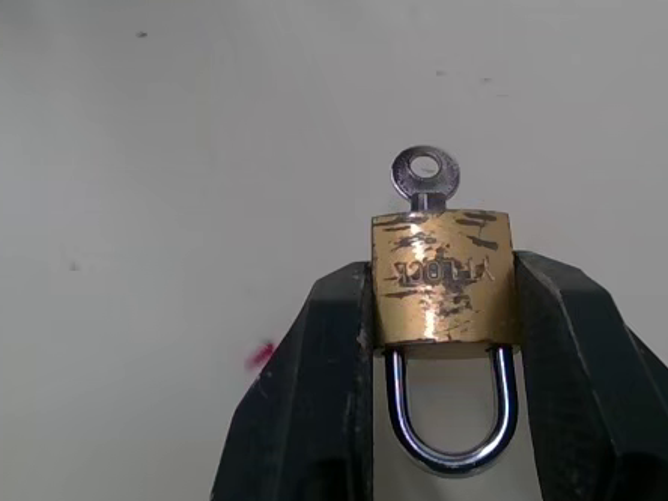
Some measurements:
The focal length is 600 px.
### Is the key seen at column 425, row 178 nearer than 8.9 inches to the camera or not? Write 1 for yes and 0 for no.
1

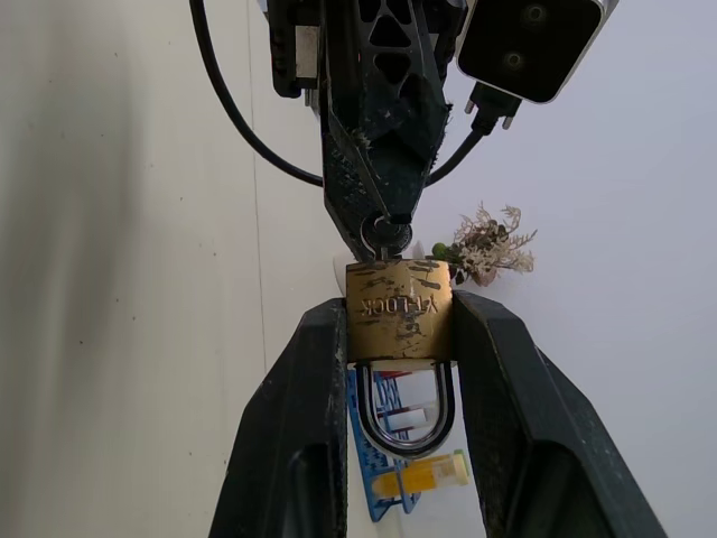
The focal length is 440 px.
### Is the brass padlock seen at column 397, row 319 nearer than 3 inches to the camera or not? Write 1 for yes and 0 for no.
0

